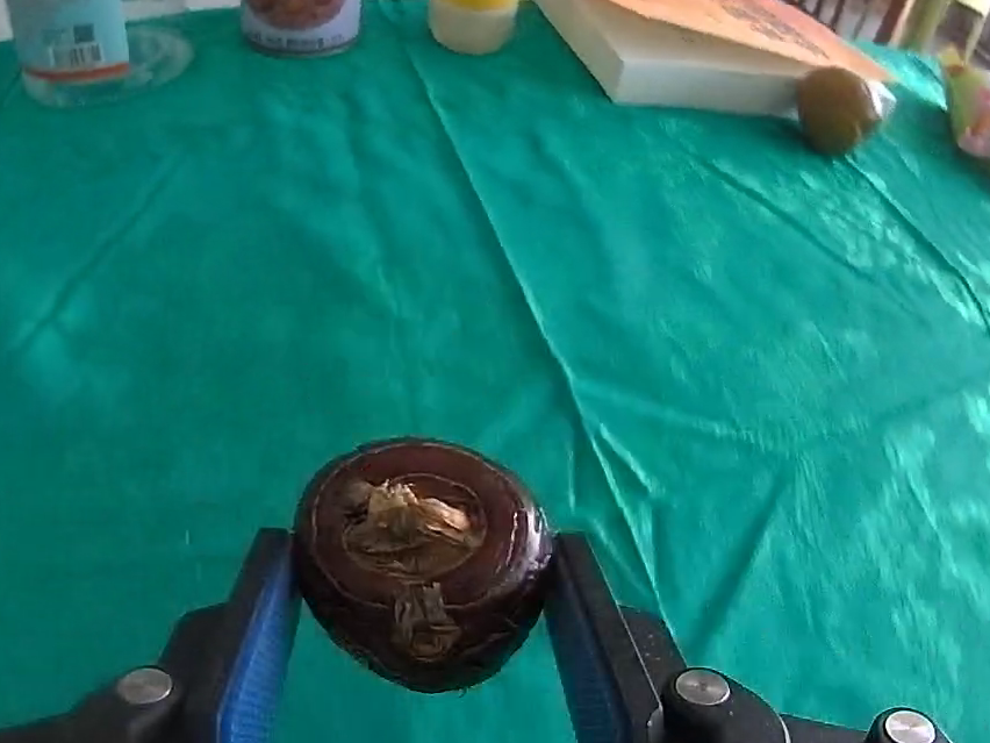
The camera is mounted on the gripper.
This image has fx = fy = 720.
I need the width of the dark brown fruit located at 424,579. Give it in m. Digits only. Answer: 0.042
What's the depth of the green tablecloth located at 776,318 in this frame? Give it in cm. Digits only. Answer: 24.5
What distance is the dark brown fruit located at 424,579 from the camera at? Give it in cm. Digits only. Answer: 10.3
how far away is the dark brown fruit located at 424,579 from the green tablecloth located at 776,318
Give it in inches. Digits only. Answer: 7.9
